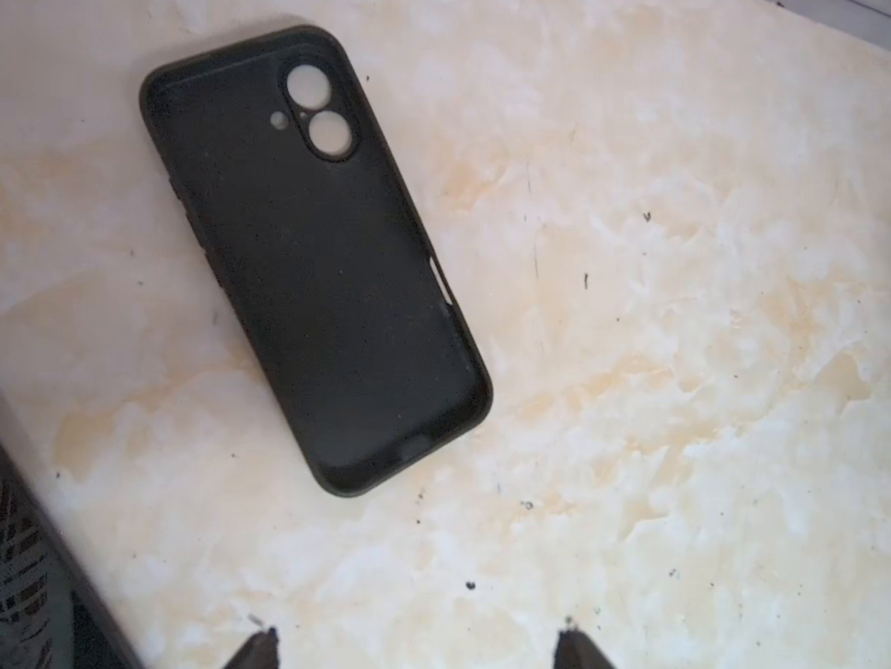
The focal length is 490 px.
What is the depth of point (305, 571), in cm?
16.8
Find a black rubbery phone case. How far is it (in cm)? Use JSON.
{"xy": [309, 229], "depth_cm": 17.7}
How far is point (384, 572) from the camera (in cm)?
17.7
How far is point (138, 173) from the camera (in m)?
0.164
